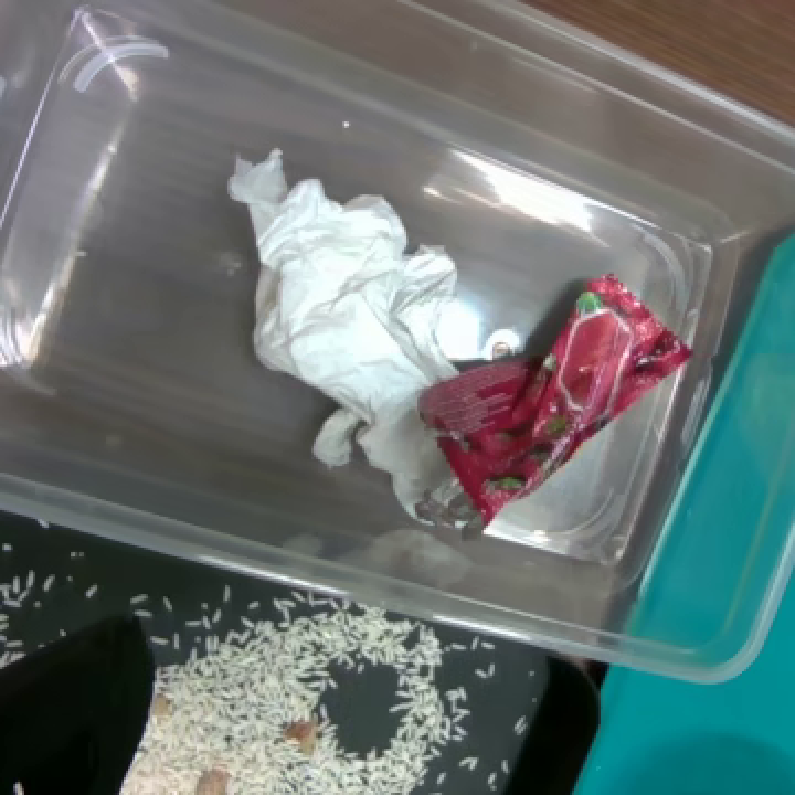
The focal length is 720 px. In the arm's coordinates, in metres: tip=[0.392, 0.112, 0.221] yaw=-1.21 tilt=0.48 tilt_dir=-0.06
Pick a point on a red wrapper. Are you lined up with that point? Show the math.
Red wrapper: pixel (517, 411)
Going straight down, the gripper lands at: (393, 473)
Offset right in the image ≈ 0.048 m
Offset up in the image ≈ 0.026 m
Image right, in the arm's axes = (cos(yaw), sin(yaw)) = (cos(-1.21), sin(-1.21)) = (0.353, -0.936)
Image up, in the arm's axes = (-sin(yaw), cos(yaw)) = (0.936, 0.353)
Move = offset right × image right + offset up × image up = 0.048 × (0.353, -0.936) + 0.026 × (0.936, 0.353) = (0.041, -0.036) m
New position = tip + move = (0.392, 0.112) + (0.041, -0.036) = (0.433, 0.076) m
Length of the move = √(0.041² + (-0.036)²) = 0.055 m
Lined up (within 0.02 m)? 0.055 ≥ 0.02, so no
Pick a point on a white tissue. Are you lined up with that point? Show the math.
White tissue: pixel (350, 297)
Going straight down, the gripper lands at: (393, 473)
Offset right in the image ≈ -0.018 m
Offset up in the image ≈ 0.068 m
Image right, in the arm's axes = (cos(yaw), sin(yaw)) = (cos(-1.21), sin(-1.21)) = (0.353, -0.936)
Image up, in the arm's axes = (-sin(yaw), cos(yaw)) = (0.936, 0.353)
Move = offset right × image right + offset up × image up = -0.018 × (0.353, -0.936) + 0.068 × (0.936, 0.353) = (0.057, 0.041) m
New position = tip + move = (0.392, 0.112) + (0.057, 0.041) = (0.449, 0.153) m
Length of the move = √(0.057² + 0.041²) = 0.070 m
Lined up (within 0.02 m)? 0.070 ≥ 0.02, so no
